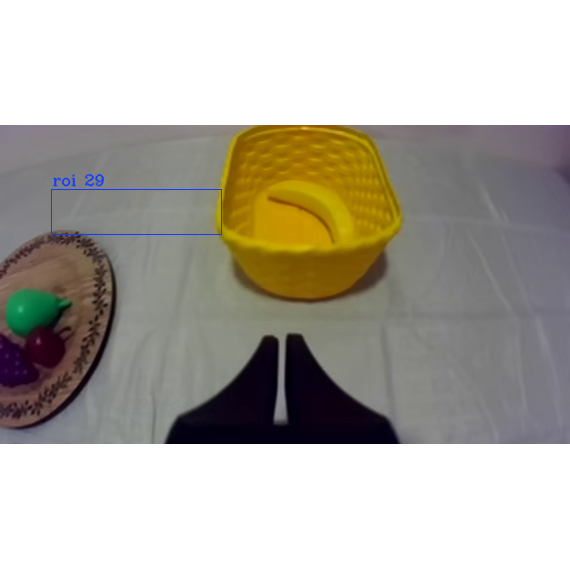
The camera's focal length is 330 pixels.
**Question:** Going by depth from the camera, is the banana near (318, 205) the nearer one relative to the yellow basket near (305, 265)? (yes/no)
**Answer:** No

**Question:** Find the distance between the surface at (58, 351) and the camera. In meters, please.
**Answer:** 0.310m or so.

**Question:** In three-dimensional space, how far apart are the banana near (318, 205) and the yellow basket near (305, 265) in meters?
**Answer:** That's roughly 0.176m.

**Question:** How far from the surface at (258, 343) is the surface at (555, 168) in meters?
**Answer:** Best guess: 0.756m.

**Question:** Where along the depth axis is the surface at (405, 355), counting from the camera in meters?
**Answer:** About 0.332m.

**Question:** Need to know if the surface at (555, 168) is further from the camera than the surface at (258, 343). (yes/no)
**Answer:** Yes

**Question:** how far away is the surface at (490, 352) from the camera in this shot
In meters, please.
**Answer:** Estimated at 0.331m.

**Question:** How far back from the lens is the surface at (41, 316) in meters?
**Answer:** The camera is 0.313m from the surface at (41, 316).

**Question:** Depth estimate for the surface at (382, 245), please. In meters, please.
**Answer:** Its depth is about 0.294m.

